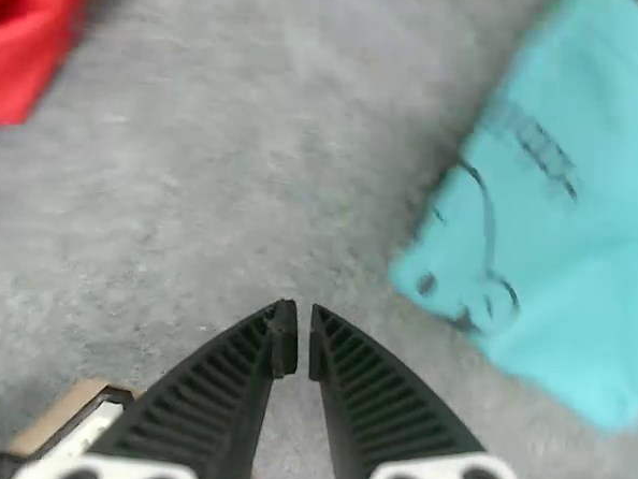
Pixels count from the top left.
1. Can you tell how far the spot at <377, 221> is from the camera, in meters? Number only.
0.253
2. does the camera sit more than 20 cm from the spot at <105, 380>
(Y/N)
Y
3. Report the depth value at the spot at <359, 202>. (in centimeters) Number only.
24.9
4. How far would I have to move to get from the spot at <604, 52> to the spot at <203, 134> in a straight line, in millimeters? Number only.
185
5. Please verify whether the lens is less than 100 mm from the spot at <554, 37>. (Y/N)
N
